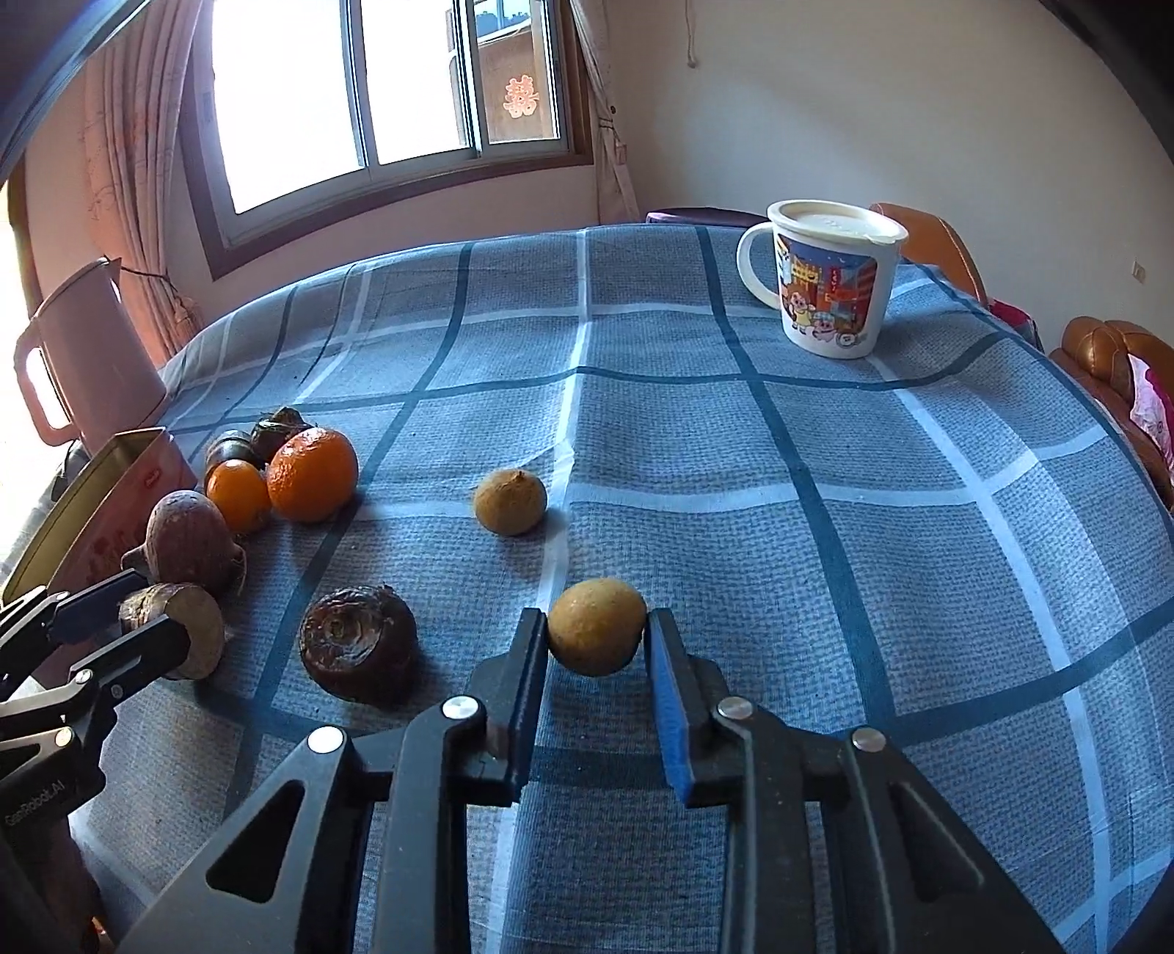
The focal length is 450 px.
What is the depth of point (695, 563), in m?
0.156
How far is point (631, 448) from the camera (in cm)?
20.3
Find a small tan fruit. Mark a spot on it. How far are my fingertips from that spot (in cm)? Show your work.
Where the fingertips would meet: at (595, 629), depth ~ 12.9 cm
Small tan fruit: at (596, 617), depth ~ 11.0 cm
Forward = object depth - fingertip depth = 11.0 - 12.9 = -1.9 cm
Right of the fingertips ~ 0.0 cm
Down from the fingertips ~ -0.9 cm
Distance = sqrt(forward**2 + right**2 + down**2) = sqrt((-1.9)**2 + 0.0**2 + (-0.9)**2) = 2.1 cm
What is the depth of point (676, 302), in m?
0.322
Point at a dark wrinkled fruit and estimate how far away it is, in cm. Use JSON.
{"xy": [356, 637], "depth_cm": 11.8}
